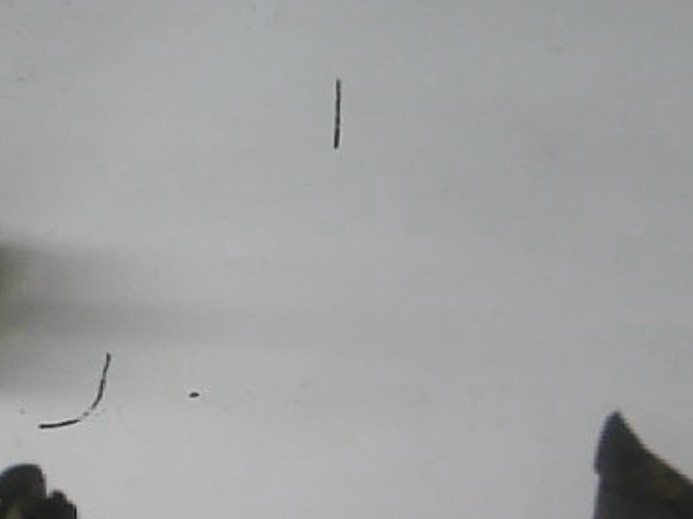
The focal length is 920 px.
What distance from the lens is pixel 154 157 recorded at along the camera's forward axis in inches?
15.60

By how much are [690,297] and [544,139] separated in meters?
0.09

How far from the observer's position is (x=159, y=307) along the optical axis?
0.36 meters

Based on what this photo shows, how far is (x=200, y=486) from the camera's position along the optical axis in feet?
1.08

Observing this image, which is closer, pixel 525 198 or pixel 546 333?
pixel 546 333

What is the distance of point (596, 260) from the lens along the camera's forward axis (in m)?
0.39

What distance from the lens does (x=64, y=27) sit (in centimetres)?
42.6

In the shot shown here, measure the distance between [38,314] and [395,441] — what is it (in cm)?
14.7

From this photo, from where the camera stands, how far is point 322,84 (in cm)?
42.5

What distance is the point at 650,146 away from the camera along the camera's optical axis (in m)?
0.42

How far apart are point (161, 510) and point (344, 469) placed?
0.222ft

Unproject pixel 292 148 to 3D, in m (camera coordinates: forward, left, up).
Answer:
(0.406, 0.024, 0.049)

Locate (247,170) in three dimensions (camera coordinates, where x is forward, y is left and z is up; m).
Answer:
(0.398, 0.043, 0.039)

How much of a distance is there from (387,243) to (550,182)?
0.264 feet

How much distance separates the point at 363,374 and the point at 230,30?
182 millimetres

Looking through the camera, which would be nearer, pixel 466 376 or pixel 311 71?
pixel 466 376

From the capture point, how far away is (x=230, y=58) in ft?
1.40

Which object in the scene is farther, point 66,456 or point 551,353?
point 551,353

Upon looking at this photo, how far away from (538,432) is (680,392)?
61 millimetres

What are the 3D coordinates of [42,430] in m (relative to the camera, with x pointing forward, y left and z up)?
(0.334, 0.112, -0.063)

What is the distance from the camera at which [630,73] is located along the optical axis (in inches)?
17.50

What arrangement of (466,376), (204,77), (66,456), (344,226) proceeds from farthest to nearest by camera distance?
(204,77) → (344,226) → (466,376) → (66,456)

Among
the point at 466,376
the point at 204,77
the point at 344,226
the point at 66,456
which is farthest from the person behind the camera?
the point at 204,77
